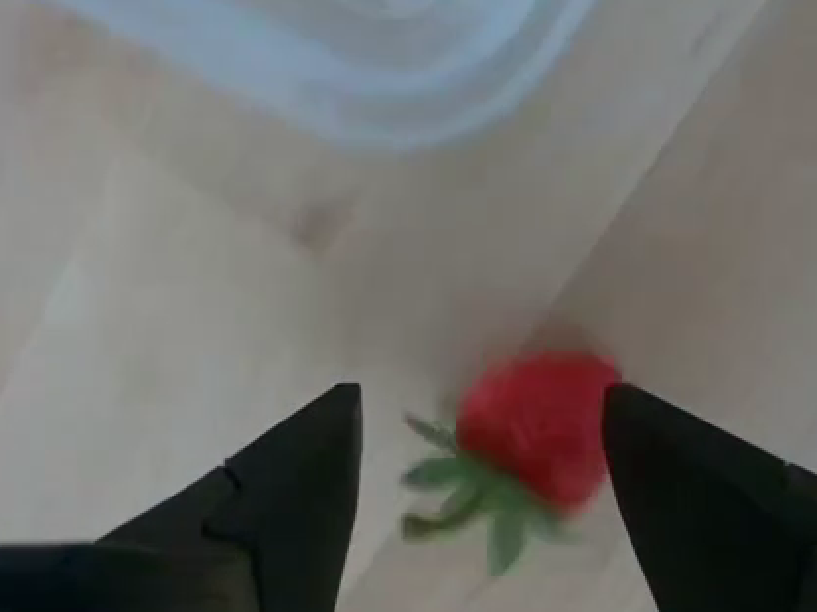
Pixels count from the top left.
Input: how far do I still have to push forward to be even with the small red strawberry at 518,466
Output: roughly 1.8 centimeters
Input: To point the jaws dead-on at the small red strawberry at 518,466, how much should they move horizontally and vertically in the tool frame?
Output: right by 0.8 centimeters; down by 2.2 centimeters
